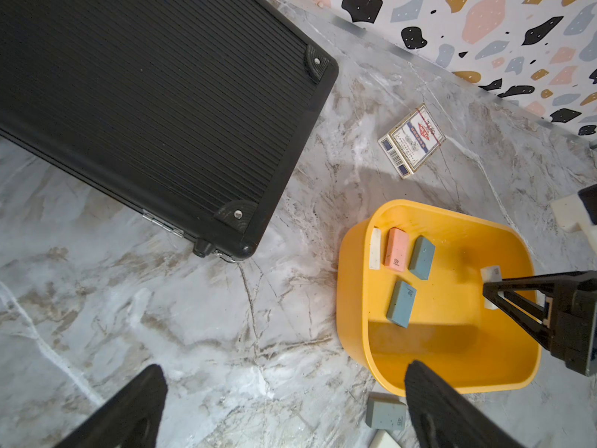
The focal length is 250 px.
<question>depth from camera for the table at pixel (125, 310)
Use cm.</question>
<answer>19.8 centimeters</answer>
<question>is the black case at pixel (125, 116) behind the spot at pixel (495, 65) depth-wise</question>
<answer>no</answer>
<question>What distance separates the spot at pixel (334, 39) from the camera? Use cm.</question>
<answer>33.8 centimeters</answer>
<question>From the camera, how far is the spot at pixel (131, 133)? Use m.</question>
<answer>0.169 meters</answer>
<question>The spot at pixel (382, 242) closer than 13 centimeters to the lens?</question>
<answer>no</answer>
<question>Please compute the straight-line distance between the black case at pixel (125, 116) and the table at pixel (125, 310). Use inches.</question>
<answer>5.5 inches</answer>
